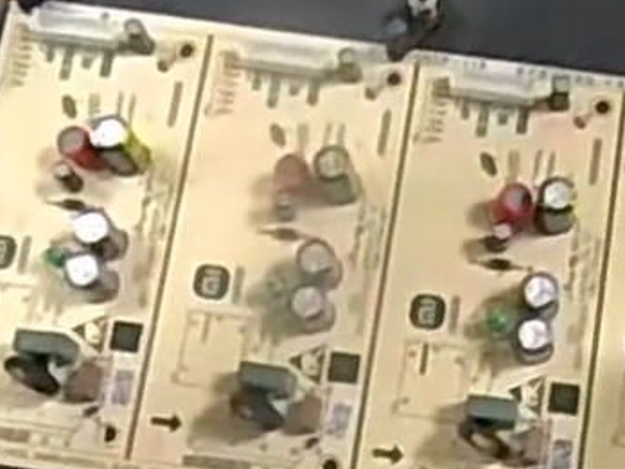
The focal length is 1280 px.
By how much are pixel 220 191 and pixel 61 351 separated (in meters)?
0.058

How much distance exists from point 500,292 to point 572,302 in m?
0.019

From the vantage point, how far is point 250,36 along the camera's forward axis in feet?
1.155

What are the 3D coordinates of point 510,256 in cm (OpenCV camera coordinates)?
(5.2, 0.6, 33.1)

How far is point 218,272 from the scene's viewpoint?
13.29 inches

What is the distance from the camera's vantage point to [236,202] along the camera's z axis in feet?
1.122

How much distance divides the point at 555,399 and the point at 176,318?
0.100 metres

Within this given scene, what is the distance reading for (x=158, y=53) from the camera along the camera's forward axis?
356 mm

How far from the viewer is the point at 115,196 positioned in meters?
0.345

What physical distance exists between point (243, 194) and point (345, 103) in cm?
3.7

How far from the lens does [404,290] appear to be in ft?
1.085

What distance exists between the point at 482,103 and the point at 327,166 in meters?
0.049

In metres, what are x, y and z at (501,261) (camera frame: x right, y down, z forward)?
(0.049, 0.007, 0.330)

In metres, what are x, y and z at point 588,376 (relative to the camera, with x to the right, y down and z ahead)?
(0.070, 0.036, 0.320)

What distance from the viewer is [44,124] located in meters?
0.353

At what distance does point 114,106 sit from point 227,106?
0.100 feet

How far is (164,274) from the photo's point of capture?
0.338m

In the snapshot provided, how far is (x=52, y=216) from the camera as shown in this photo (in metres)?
0.345
